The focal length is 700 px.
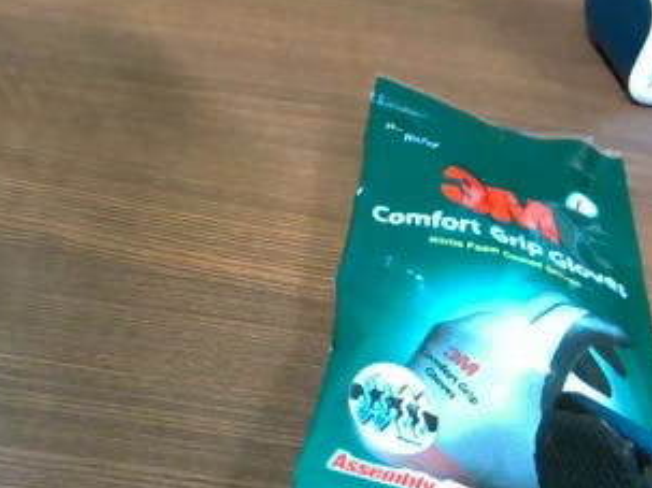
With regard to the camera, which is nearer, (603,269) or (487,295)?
(487,295)

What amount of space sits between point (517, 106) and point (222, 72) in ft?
0.598

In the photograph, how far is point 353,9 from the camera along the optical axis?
500mm

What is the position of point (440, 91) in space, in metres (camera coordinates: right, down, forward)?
(0.068, -0.095, 0.447)

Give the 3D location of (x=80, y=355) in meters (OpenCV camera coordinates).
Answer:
(-0.095, 0.044, 0.262)

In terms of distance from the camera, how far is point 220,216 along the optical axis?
1.084 feet

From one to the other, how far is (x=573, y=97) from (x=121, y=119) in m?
0.286

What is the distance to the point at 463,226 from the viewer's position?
0.327m

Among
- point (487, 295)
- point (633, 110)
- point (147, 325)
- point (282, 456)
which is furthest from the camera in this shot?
point (633, 110)

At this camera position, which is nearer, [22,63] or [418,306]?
[418,306]

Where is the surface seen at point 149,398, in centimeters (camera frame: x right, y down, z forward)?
(-6.6, 5.8, 25.7)

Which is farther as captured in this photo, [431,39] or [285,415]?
[431,39]

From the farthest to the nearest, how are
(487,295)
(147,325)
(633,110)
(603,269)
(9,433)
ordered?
1. (633,110)
2. (603,269)
3. (487,295)
4. (147,325)
5. (9,433)

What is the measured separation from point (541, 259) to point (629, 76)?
0.698 ft

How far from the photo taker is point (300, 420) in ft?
0.880

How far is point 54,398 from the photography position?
0.809 ft

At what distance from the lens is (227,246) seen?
318 millimetres

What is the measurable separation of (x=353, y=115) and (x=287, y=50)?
72mm

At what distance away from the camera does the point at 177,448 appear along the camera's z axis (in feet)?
0.812

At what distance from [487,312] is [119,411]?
147 mm

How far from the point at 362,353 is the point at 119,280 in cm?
10.5

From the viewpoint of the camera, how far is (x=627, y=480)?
85 mm

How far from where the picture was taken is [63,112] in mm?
354
